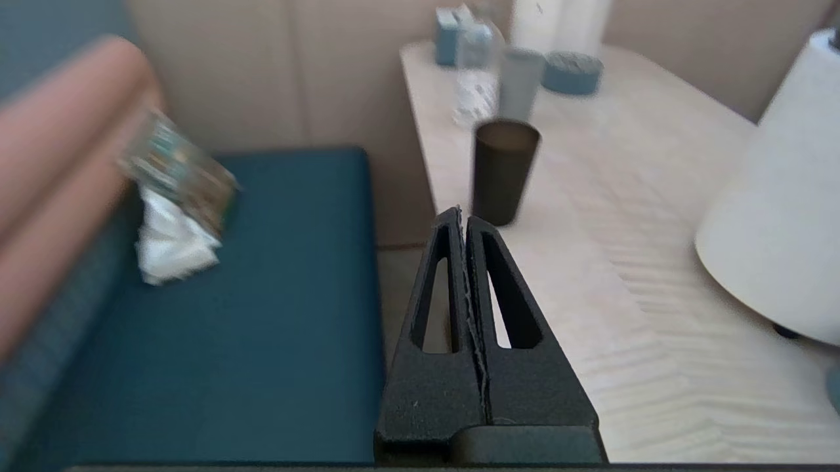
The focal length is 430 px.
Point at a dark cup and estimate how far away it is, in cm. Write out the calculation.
Pixel: (506, 136)
Edges: (473, 161), (526, 179)
Span in the image = √((526 - 473)² + (179 - 161)²) = 56 px
True span ≈ 6.3 cm
Depth = focal length × true span / span in the image = 430 × 6.3 / 56 = 48.4 cm
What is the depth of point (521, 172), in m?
0.481
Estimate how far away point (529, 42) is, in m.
0.952
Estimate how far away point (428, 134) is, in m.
0.725
